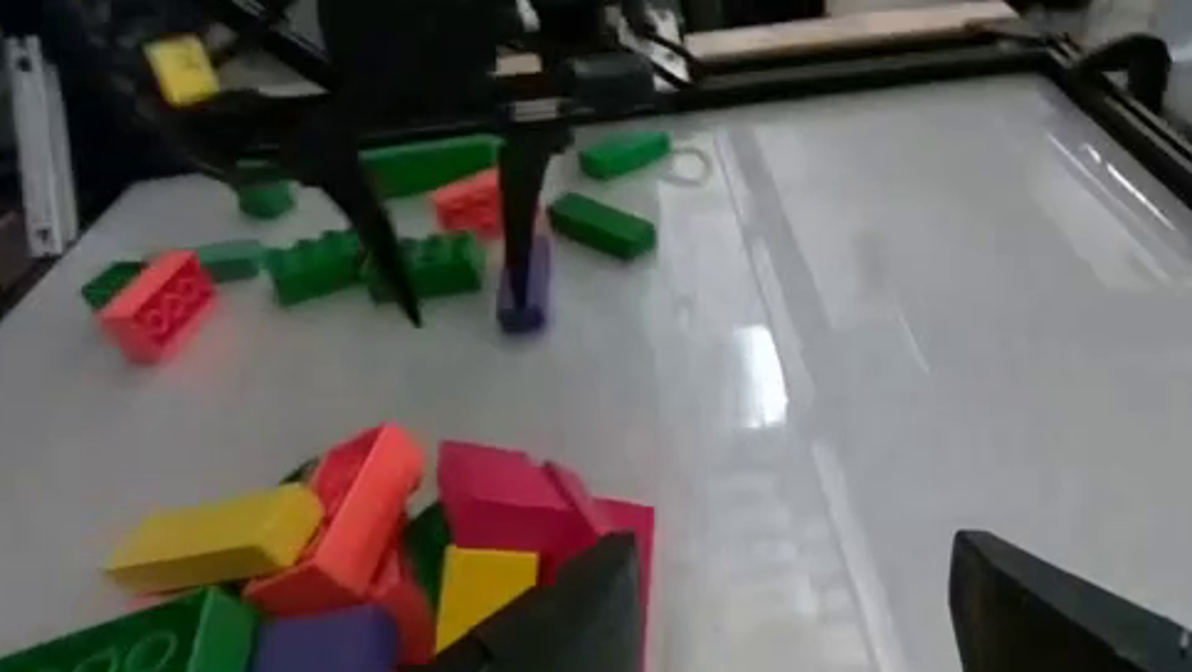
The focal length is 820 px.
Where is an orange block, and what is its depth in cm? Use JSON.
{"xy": [364, 478], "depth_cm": 26.5}
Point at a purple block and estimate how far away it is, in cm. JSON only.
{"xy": [326, 651], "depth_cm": 22.8}
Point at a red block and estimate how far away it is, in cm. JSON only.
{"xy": [151, 317], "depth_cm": 44.4}
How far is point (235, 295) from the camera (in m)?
0.489
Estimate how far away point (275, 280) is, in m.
0.467
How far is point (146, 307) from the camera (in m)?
0.444
